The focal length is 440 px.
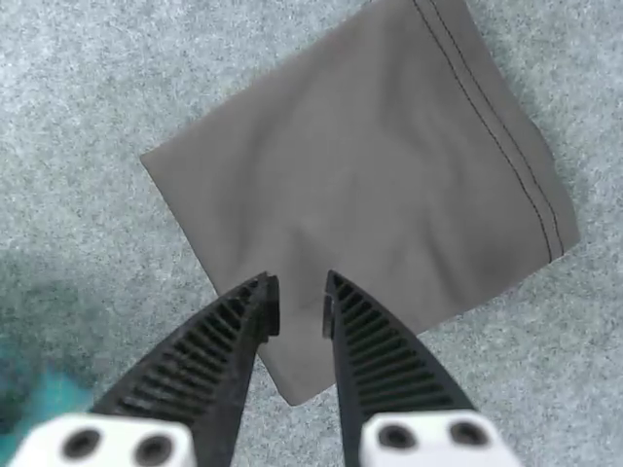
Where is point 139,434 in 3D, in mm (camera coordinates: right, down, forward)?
(-27, 34, 73)

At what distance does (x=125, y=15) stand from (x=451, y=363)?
0.258 metres

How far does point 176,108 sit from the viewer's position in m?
0.240

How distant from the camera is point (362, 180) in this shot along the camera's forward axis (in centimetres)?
21.9

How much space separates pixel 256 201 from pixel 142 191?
70mm

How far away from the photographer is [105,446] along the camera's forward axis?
71 mm

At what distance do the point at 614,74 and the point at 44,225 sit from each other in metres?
0.314

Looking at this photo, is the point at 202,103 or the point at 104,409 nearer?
the point at 104,409

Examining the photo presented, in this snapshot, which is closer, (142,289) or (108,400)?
(108,400)

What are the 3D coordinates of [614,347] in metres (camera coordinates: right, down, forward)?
(0.165, 0.064, 0.236)

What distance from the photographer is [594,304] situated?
23.3 centimetres

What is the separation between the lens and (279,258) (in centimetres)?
22.9

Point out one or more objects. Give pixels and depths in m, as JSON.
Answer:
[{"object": "dark grey shirt", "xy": [370, 174], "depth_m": 0.218}]

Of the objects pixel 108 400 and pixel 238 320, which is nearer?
pixel 108 400

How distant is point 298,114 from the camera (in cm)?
21.8

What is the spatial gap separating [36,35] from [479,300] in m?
0.273

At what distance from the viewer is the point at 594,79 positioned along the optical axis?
21.7cm

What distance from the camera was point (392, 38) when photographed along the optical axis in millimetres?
204
